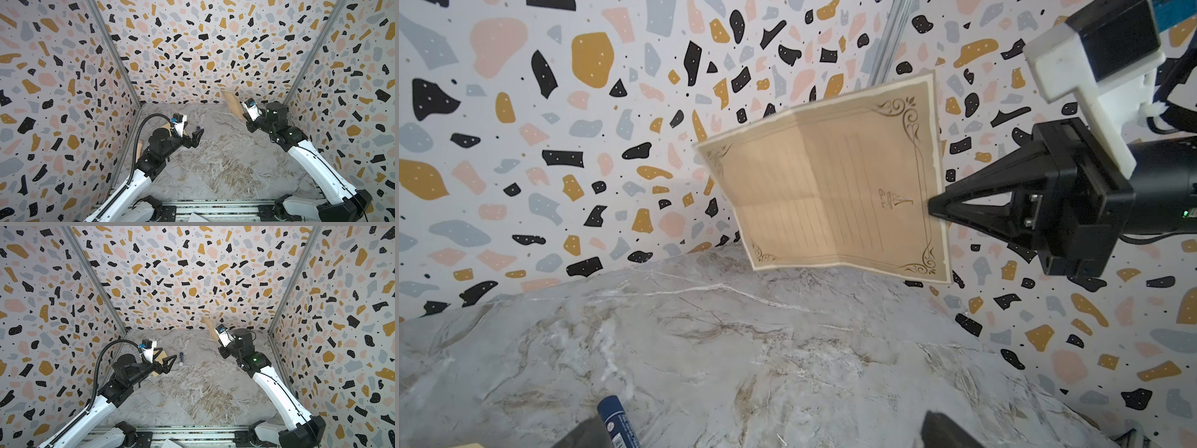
> Is the letter at <829, 188> on the gripper's line, within 4 centimeters? (yes/no)
no
> How much does the wrist need to advance for the fingertips to be even with the letter at <829, 188>? Reply in plain English.
That'd be 24.9 centimeters.
